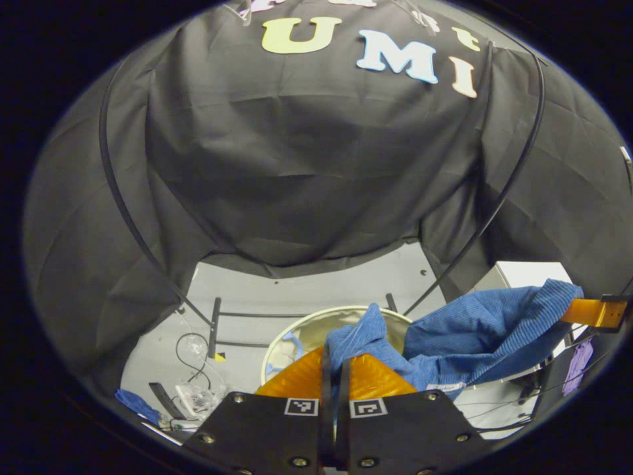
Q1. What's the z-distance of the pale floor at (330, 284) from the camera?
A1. about 1098 millimetres

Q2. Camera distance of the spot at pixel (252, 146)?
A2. about 728 millimetres

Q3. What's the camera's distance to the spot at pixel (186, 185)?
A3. about 802 millimetres

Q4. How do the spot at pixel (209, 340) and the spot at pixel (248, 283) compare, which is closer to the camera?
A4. the spot at pixel (209, 340)

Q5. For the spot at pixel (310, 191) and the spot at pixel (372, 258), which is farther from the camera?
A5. the spot at pixel (372, 258)

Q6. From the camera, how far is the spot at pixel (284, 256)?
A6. about 1207 millimetres

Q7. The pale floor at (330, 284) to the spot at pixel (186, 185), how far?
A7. about 915 millimetres

